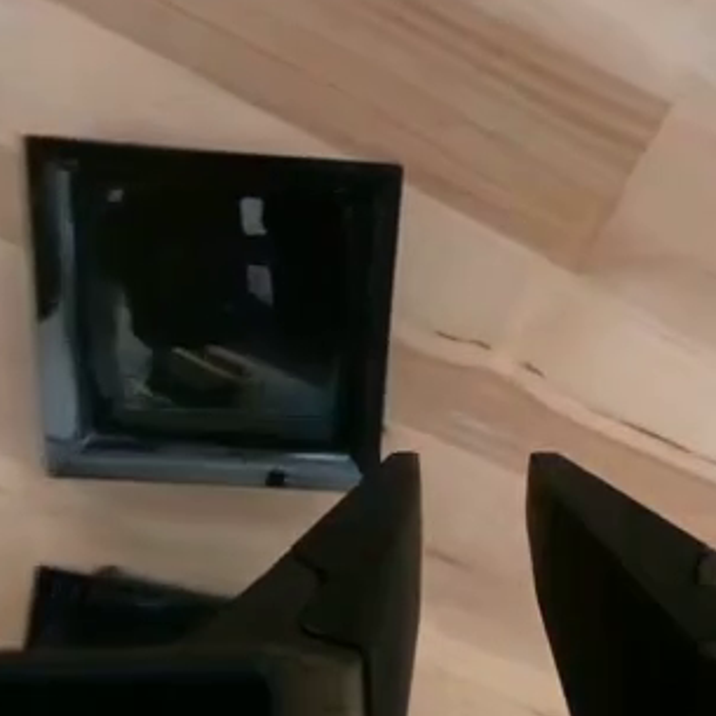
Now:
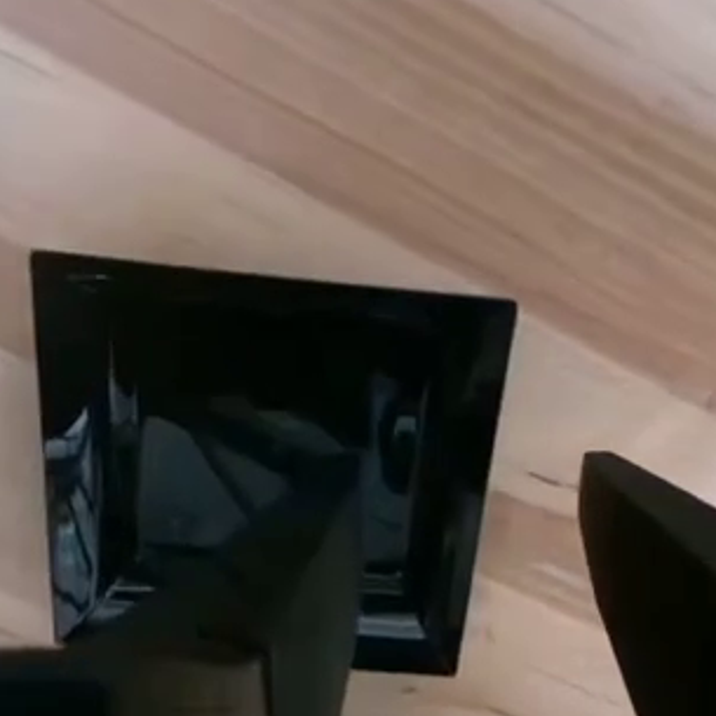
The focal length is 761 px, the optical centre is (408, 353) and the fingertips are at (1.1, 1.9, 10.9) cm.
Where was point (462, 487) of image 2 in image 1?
[368, 339]
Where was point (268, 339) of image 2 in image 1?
[211, 211]
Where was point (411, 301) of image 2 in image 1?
[322, 176]
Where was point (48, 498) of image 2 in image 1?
[38, 365]
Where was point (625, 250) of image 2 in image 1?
[494, 138]
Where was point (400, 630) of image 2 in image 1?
[337, 467]
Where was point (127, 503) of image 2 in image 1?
[105, 360]
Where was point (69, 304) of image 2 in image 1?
[54, 188]
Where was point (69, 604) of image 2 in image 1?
[59, 451]
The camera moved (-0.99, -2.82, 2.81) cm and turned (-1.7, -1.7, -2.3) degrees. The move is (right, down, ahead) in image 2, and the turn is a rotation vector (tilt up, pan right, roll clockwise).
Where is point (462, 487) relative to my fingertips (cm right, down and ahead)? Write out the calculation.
Match in image 1: (368, 339)
Lens distortion: small
Corrected for the turn = (368, 339) rotated by (1.7, 1.7, 2.3) degrees = (392, 315)
Shift in y = 315 − 487 = -172 px
Pixels from centre = 315 − 353 = -38 px
Depth = (focal length × move down − pixels from centre × move ahead) / shift = (761 × (-2.82) − (-38) × 2.81) / (-172) = (-2146.02 − (-106.78)) / (-172) = -2039.24 / (-172) = 11.9 cm
Right of the camera = (x − centre x) × depth / focal length = (462 − 408) × 11.9 / 761 = 0.8 cm
Down from the camera = (y − centre y) × depth / focal length = (487 − 353) × 11.9 / 761 = 2.1 cm
From the fingertips = (right, down, depth) − fingertips = (0.8, 2.1, 11.9) − (1.1, 1.9, 10.9) = (-0.3, 0.2, 1.0) cm
Between the fingers? maybe
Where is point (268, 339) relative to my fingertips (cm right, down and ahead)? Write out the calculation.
Match in image 1: (211, 211)
Lens distortion: small
Corrected for the turn = (211, 211) rotated by (1.7, 1.7, 2.3) degrees = (240, 181)
Shift in y = 181 − 339 = -158 px
Pixels from centre = 181 − 353 = -172 px
Depth = (focal length × move down − pixels from centre × move ahead) / shift = (761 × (-2.82) − (-172) × 2.81) / (-158) = (-2146.02 − (-483.32)) / (-158) = -1662.7 / (-158) = 10.5 cm
Right of the camera = (x − centre x) × depth / focal length = (268 − 408) × 10.5 / 761 = -1.9 cm
Down from the camera = (y − centre y) × depth / focal length = (339 − 353) × 10.5 / 761 = -0.2 cm
From the fingertips = (right, down, depth) − fingertips = (-1.9, -0.2, 10.5) − (1.1, 1.9, 10.9) = (-3.0, -2.1, -0.4) cm
Between the fingers? no
